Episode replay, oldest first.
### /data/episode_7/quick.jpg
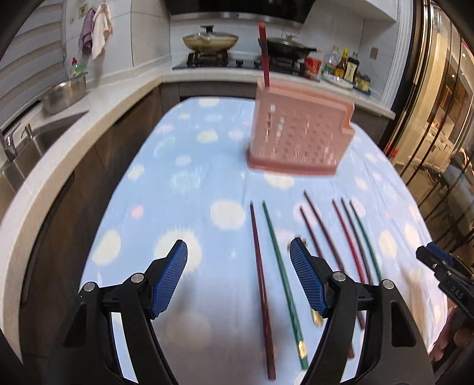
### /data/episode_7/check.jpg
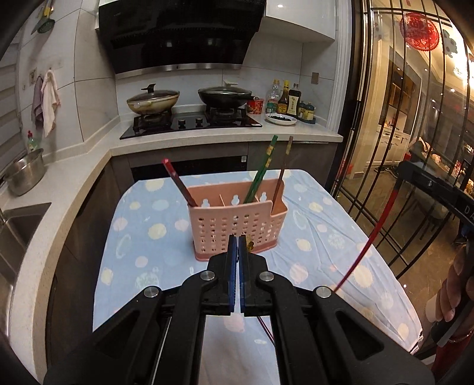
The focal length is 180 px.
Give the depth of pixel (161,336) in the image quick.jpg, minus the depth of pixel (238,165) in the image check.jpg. -0.808 m
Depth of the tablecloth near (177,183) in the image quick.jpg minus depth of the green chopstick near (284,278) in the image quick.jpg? roughly 0.085 m
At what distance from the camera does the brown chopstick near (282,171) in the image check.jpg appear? roughly 0.353 m
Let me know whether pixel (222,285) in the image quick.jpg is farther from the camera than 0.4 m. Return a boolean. false
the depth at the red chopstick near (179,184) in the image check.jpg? roughly 0.225 m
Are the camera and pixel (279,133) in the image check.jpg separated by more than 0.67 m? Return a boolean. true
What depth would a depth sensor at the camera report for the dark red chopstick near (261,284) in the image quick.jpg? roughly 0.190 m
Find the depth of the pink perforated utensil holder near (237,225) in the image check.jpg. roughly 0.310 m
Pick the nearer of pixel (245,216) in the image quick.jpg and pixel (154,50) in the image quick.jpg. pixel (245,216) in the image quick.jpg
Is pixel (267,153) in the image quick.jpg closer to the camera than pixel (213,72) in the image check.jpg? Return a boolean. true
